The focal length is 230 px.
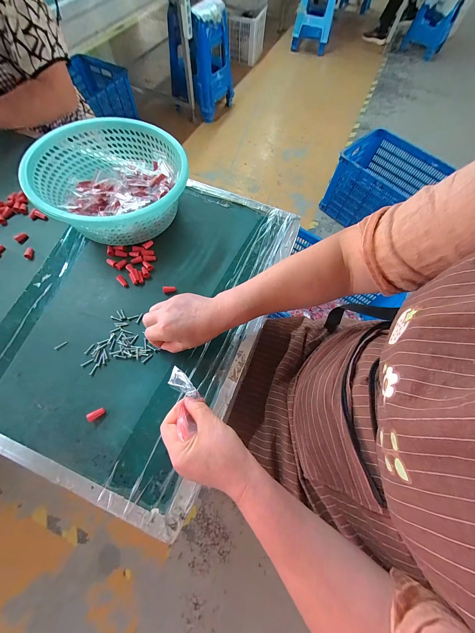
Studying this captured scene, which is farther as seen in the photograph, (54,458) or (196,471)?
(54,458)

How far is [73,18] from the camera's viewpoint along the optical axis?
41.42 inches

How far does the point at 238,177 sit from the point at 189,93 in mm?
755

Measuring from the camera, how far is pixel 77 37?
1.120 m

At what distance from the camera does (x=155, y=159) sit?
1.672 feet

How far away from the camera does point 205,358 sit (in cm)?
39.3

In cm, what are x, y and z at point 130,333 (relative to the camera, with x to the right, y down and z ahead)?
(-18.4, 3.0, 40.5)

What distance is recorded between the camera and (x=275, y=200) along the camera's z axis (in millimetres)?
1705

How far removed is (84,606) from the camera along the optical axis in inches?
31.24

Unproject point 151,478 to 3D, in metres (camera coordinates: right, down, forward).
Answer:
(-0.120, 0.227, 0.327)

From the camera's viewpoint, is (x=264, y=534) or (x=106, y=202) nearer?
(x=264, y=534)

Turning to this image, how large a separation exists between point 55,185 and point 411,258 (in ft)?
1.987

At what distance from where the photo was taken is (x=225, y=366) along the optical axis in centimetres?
38.8

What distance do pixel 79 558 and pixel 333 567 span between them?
3.561ft

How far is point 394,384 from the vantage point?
7.62 inches

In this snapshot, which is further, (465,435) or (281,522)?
(281,522)

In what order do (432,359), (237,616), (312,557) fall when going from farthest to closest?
(237,616), (312,557), (432,359)

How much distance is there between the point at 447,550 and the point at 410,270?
0.748 ft

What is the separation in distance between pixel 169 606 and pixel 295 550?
3.359 feet

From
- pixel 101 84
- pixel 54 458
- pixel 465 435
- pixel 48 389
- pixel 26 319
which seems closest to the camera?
pixel 465 435

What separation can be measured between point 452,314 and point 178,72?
7.629 ft

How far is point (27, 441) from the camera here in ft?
1.122

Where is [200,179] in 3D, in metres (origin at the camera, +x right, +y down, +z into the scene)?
(-0.270, -0.995, 1.704)
